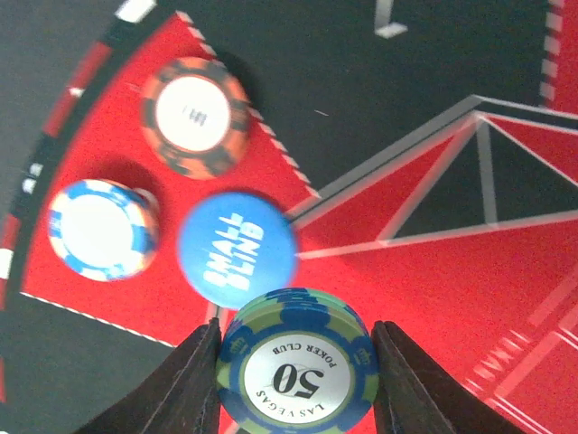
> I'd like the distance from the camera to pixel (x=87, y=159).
About 15 centimeters.
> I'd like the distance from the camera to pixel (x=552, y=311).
About 14 centimeters.
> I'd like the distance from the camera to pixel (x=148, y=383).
About 6 centimeters.
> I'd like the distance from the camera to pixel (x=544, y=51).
About 12 centimeters.
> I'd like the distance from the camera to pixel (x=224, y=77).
About 13 centimeters.
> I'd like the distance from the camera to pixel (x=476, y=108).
About 13 centimeters.
